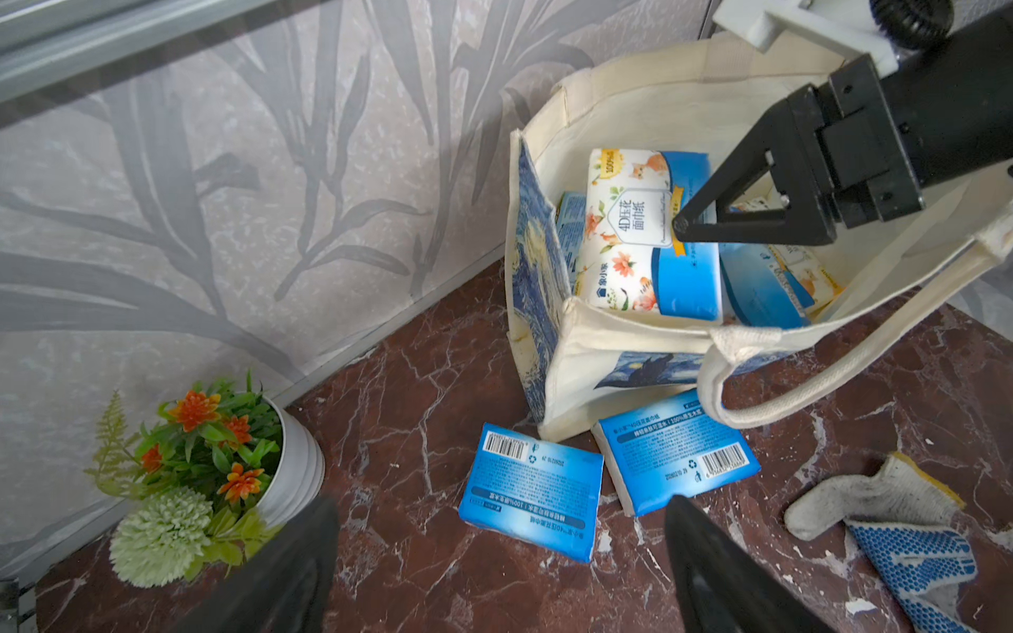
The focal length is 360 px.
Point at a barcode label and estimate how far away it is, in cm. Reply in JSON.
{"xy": [723, 460], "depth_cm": 35.0}
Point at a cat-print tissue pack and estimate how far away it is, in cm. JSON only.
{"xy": [641, 271], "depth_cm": 23.3}
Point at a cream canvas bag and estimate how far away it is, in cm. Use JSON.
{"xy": [684, 97], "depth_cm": 35.3}
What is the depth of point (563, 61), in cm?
46.1
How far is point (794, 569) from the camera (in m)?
0.36
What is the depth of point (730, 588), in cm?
6.8
